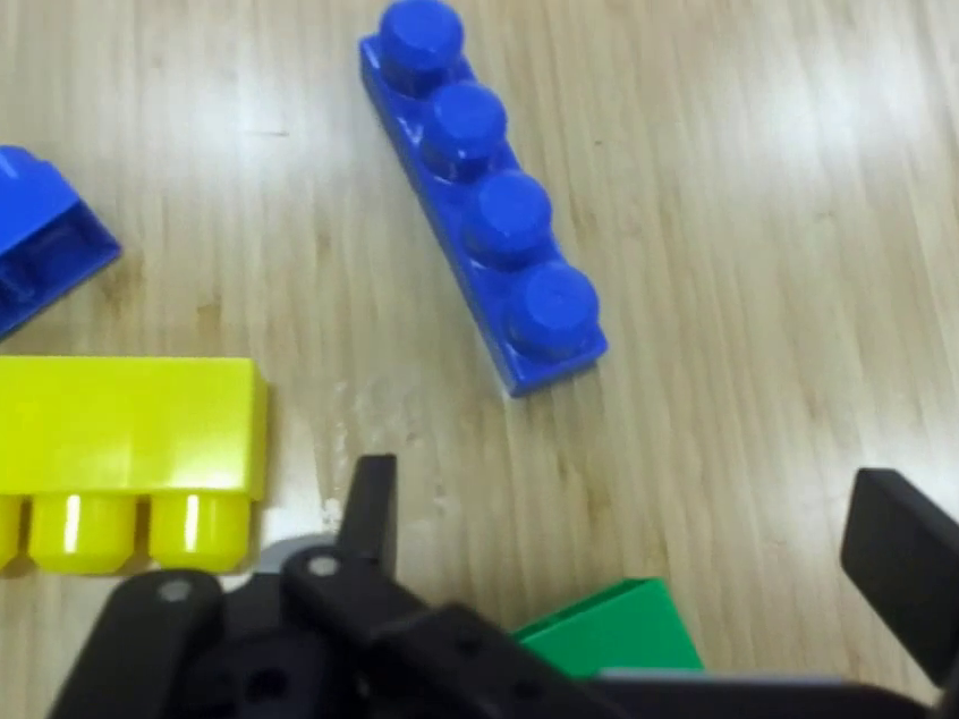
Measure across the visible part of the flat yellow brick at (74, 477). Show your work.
Real span ≈ 6.0 cm
Opposite edges: (74, 356), (74, 574)
Apparent span = 574 − 356 = 218 px
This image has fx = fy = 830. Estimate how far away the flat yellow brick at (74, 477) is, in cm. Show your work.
Distance = focal length × real span ÷ apparent span = 830 × 6.0 ÷ 218 = 22.8 cm
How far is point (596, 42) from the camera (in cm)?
30.0
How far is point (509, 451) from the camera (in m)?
0.266
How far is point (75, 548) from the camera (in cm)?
22.5
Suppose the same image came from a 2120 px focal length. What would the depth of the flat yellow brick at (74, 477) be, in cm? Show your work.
Distance = focal length × real span ÷ apparent span = 2120 × 6.0 ÷ 218 = 58.3 cm
